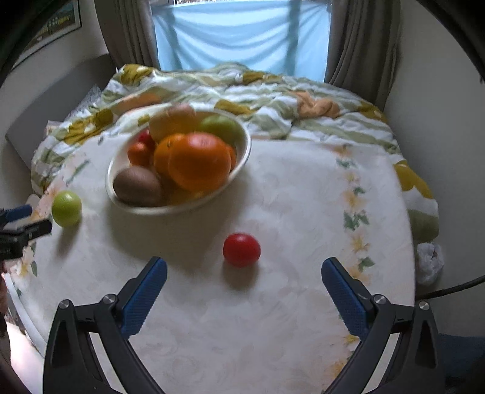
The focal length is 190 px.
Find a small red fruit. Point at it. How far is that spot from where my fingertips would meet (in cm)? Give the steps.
Where the fingertips would meet: pixel (244, 258), depth ≈ 12.9 cm
Small red fruit: pixel (242, 248), depth ≈ 15.4 cm
Ahead = object depth - fingertip depth = 15.4 - 12.9 = 2.5 cm
Right of the fingertips ≈ -0.2 cm
Down from the fingertips ≈ -0.1 cm
Distance = √(ahead² + right² + down²) = √(2.5² + (-0.2)² + (-0.1)²) = 2.5 cm
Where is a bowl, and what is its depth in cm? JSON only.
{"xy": [244, 151], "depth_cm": 20.7}
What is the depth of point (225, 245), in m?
0.16
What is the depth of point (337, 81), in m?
0.91
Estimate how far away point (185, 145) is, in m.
0.15
